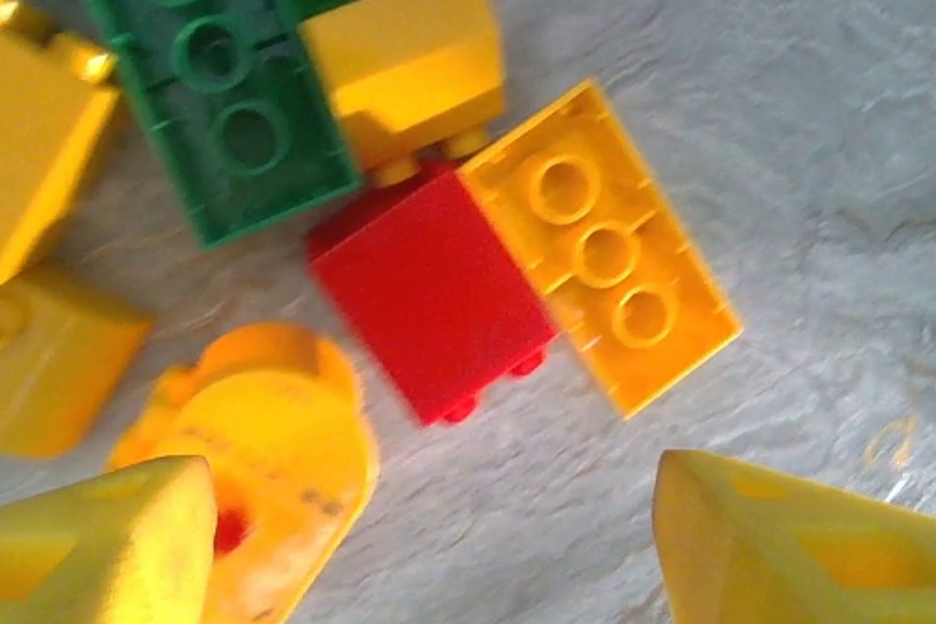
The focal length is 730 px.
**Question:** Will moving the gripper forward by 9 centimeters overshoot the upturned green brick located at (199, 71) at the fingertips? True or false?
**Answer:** true

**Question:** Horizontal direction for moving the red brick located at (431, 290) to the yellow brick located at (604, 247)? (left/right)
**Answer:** right

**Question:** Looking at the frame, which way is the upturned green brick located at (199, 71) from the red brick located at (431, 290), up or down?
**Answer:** up

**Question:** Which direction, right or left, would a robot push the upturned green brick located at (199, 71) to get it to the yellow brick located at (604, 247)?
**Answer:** right

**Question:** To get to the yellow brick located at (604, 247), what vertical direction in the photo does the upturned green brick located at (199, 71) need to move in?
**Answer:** down

